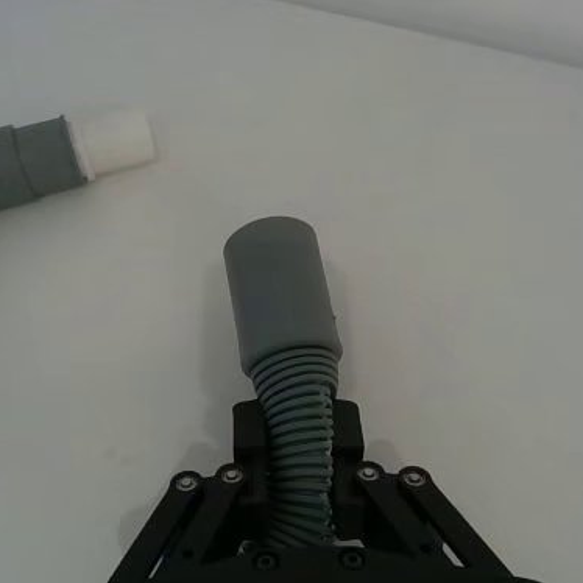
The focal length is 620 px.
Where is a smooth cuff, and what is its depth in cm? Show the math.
Location: (278, 284)
Edges: (231, 300), (327, 283)
Size in pixels = √((327 - 231)² + (300 - 283)²) = 97 px
Actual size ≈ 2.7 cm
Depth = focal length · actual size / size in pixels = 620 · 2.7 / 97 = 17.3 cm
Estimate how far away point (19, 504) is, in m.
0.156
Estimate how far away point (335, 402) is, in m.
0.162
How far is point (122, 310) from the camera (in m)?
0.181
